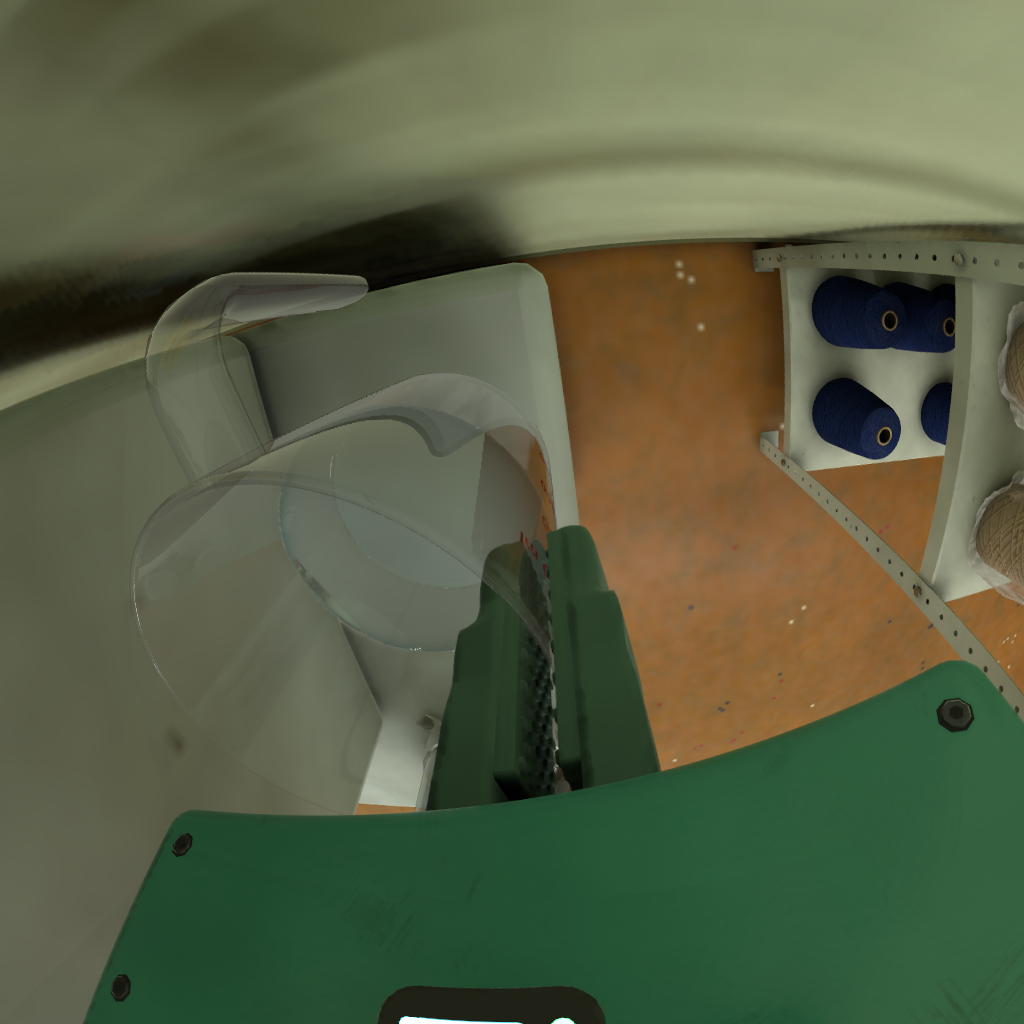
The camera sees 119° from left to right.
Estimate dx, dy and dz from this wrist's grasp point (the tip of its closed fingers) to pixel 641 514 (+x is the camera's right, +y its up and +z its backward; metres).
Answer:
(0.292, 0.002, -0.981)

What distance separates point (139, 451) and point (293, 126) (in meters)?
0.129

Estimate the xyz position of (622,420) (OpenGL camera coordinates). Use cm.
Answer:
(23.7, 19.6, -103.2)

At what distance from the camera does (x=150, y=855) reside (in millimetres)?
114

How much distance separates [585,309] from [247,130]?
36.28 inches

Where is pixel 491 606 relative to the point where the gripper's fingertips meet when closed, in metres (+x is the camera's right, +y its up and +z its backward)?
(-0.014, -0.012, 0.043)

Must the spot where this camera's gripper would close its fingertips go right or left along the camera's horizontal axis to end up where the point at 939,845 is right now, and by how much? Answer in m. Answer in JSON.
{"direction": "right", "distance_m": 0.025}

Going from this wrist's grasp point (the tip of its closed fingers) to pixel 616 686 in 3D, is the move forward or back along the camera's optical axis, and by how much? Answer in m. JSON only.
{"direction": "back", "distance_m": 0.075}

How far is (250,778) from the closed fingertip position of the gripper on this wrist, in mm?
180

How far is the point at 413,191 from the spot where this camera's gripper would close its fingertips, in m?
0.199

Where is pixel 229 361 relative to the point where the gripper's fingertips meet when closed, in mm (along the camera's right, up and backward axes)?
(-152, 83, -68)

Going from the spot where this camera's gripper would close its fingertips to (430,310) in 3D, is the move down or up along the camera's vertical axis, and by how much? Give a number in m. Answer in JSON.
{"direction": "up", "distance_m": 0.107}

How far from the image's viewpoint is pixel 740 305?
0.901 meters

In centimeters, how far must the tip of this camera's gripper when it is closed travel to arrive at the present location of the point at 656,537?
106.1

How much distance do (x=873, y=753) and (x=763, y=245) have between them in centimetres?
110.6

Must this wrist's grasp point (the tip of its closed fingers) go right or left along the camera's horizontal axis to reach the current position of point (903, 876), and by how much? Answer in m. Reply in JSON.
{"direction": "right", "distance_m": 0.021}

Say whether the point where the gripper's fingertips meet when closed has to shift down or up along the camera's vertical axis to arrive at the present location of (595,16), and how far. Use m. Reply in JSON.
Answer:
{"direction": "up", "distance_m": 0.117}

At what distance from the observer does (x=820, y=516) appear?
109.7 cm

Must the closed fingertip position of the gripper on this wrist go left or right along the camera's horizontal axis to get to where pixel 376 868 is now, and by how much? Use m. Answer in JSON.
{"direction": "left", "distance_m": 0.024}

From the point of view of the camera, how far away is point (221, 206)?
148mm
